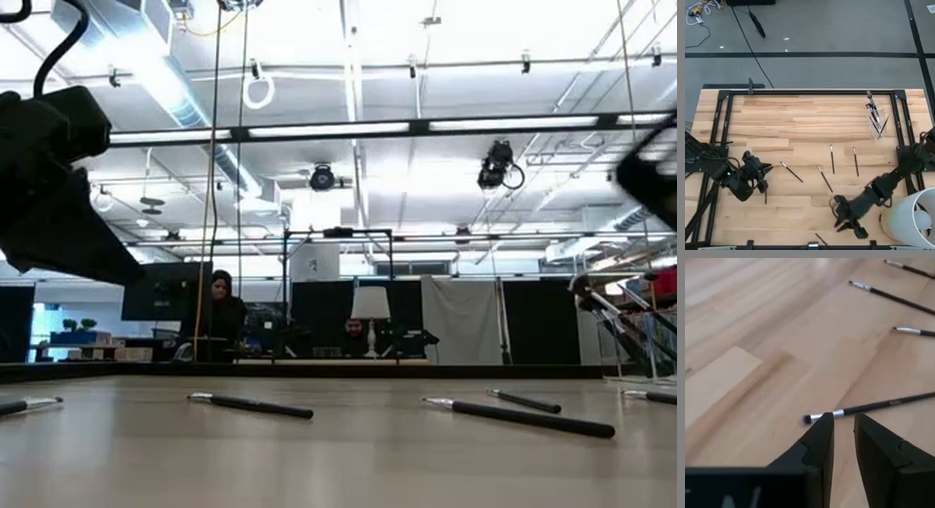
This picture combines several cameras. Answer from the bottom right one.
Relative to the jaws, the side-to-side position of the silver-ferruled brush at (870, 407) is 3.3 centimetres right.
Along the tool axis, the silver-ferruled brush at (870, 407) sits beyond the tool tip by 9.5 centimetres.
